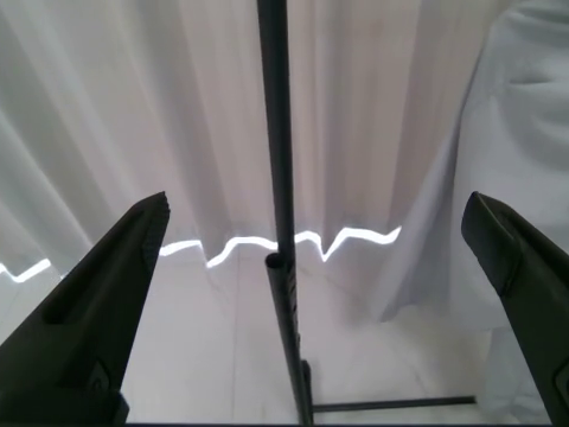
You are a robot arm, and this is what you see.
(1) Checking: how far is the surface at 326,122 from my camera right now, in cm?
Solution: The depth is 103.7 centimetres.
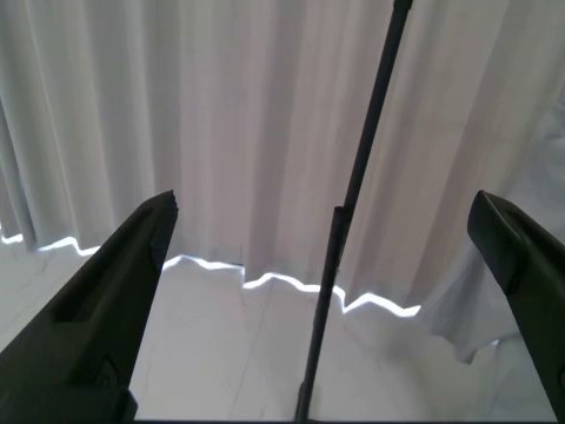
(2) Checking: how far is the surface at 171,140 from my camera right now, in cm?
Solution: The depth is 138.6 centimetres.
